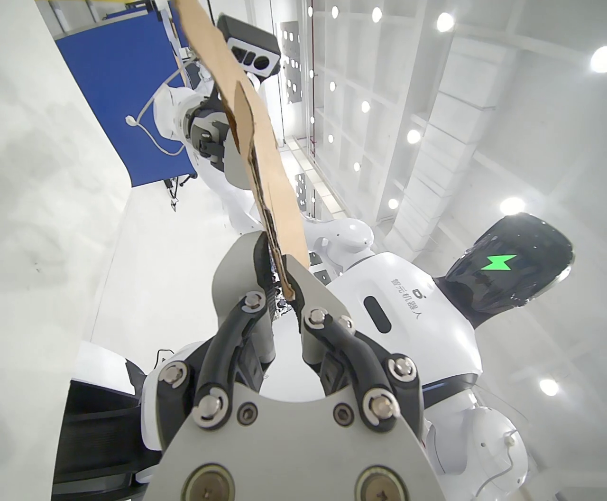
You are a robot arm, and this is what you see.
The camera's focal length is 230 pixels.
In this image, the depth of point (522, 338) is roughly 284 cm.
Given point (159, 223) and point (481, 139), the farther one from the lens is point (481, 139).
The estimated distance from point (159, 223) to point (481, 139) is 389 cm.
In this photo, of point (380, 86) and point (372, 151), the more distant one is point (372, 151).
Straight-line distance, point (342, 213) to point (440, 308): 608 cm.
